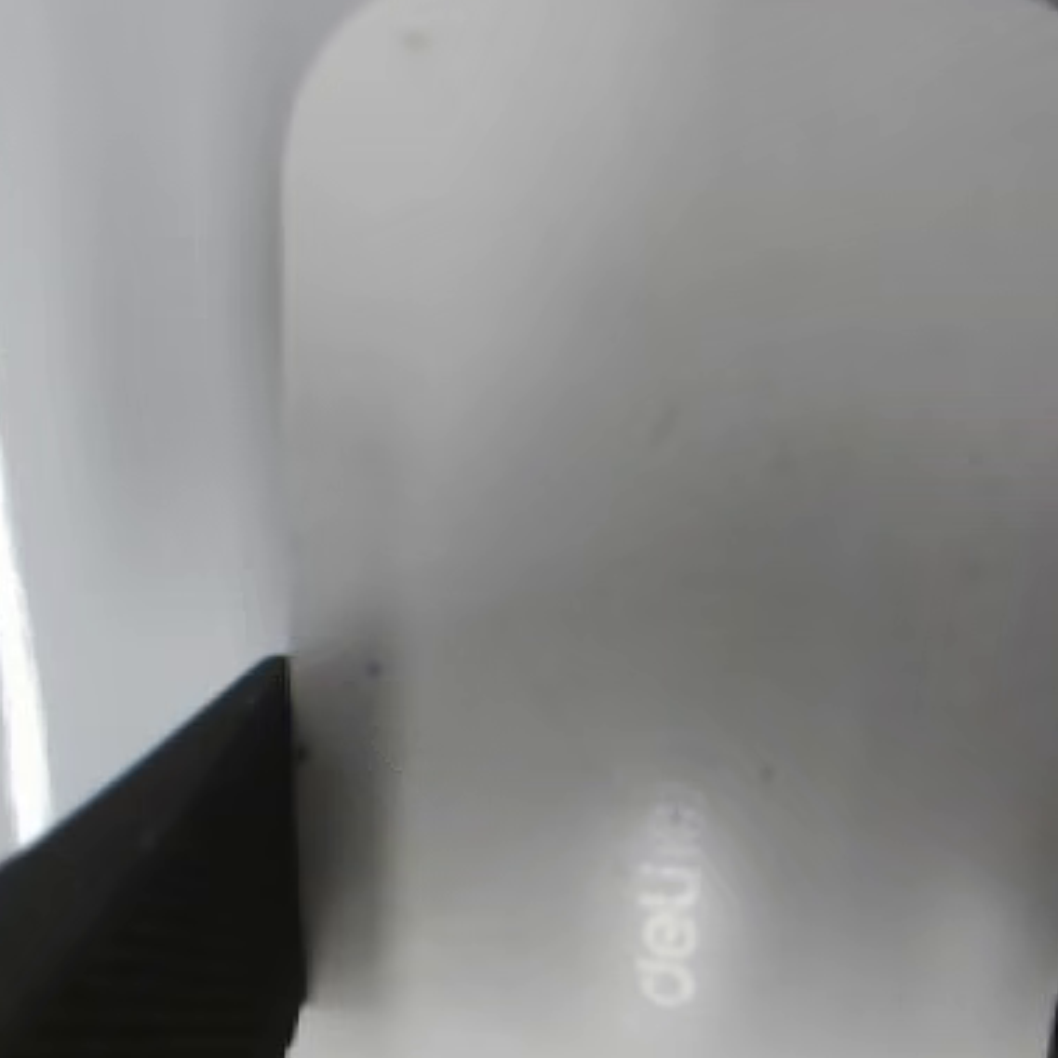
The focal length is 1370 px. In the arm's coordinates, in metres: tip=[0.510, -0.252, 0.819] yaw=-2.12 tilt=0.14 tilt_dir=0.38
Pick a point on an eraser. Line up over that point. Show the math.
Eraser: at (702, 559)
Spot straight below the gripper: (693, 739)
Gap right in the image ≈ 0.001 m
Gap up in the image ≈ 0.023 m
Image right, in the arm's axes = (cos(yaw), sin(yaw)) = (cos(-2.12), sin(-2.12)) = (-0.522, -0.853)
Image up, in the arm's axes = (-sin(yaw), cos(yaw)) = (0.853, -0.522)
Move = gap right × image right + gap up × image up = 0.001 × (-0.522, -0.853) + 0.023 × (0.853, -0.522) = (0.019, -0.013) m
New position = tip + move = (0.510, -0.252) + (0.019, -0.013) = (0.529, -0.265) m
Distance to move = √(0.019² + (-0.013)²) = 0.023 m
Lined up before moving (within 0.02 m)? 0.023 ≥ 0.02, so no
